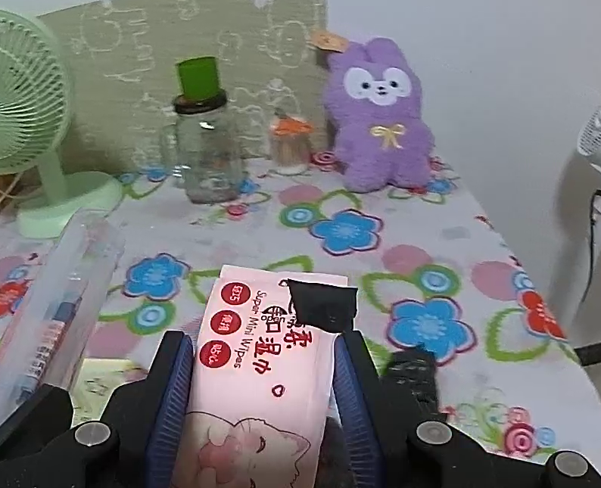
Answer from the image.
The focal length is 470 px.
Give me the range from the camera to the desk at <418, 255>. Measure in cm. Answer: 48.5 centimeters
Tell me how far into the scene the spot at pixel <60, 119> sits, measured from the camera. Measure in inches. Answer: 19.0 inches
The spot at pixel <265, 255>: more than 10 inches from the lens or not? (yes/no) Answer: yes
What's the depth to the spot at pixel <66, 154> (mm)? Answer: 700 millimeters
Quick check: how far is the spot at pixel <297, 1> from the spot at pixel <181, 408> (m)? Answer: 0.631 meters
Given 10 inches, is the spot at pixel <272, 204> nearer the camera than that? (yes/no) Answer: no
